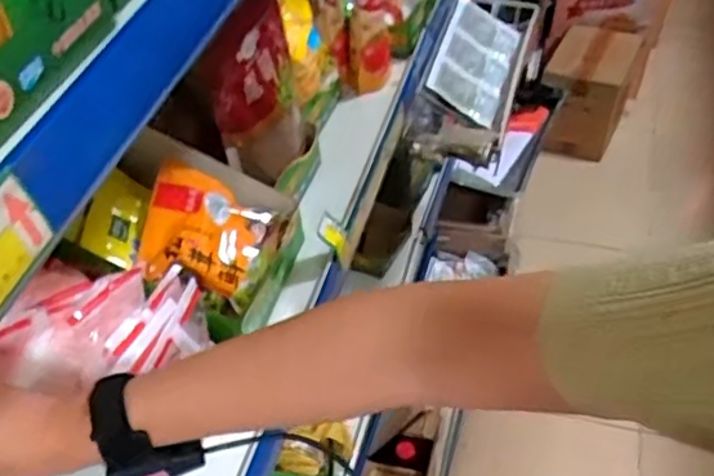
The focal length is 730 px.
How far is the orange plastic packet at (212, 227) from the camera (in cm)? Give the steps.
Opposite edges: (148, 202), (279, 246)
True size ≈ 13.5 cm
Size in the image = √((279 − 148)² + (246 − 202)²) = 138 px
Depth = focal length × true size / size in the image = 730 × 13.5 / 138 = 71.4 cm
